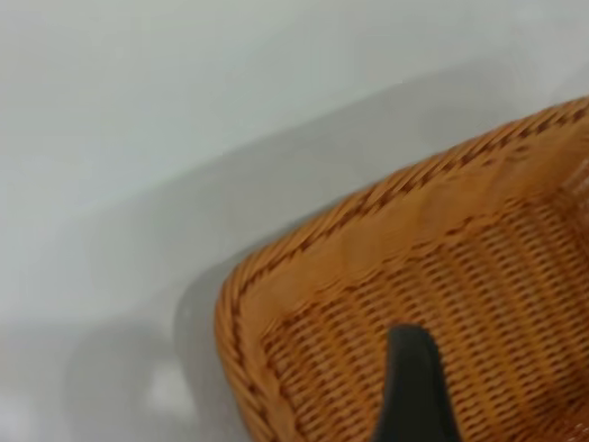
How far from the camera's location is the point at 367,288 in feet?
1.347

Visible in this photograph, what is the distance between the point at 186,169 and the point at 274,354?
0.394ft

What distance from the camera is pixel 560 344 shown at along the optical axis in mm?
432

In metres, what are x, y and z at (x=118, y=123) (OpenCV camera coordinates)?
(-0.102, -0.057, 0.402)

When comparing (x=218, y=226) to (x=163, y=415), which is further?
(x=218, y=226)

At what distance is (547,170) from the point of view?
42.2cm

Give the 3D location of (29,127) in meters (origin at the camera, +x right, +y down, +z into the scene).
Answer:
(-0.147, -0.052, 0.388)

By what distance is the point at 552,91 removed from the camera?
49.3 centimetres

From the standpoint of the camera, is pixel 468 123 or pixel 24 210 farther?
pixel 468 123

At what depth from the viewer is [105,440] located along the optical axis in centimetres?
36.3

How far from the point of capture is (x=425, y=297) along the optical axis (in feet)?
1.377

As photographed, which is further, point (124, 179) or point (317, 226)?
point (124, 179)

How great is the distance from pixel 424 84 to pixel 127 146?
7.93 inches

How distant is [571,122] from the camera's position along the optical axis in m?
0.379

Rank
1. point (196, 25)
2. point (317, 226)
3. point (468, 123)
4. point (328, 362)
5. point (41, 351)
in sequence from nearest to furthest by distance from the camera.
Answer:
point (317, 226), point (41, 351), point (328, 362), point (196, 25), point (468, 123)

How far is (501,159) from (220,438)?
0.215m

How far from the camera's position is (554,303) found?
437 mm

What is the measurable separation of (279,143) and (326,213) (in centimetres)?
10.9

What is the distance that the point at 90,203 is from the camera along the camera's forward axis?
0.388m

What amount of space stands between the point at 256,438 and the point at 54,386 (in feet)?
0.413

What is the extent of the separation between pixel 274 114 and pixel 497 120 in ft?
0.521

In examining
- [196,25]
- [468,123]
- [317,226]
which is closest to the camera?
[317,226]

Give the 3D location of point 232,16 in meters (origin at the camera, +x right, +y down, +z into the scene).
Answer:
(-0.039, -0.130, 0.436)
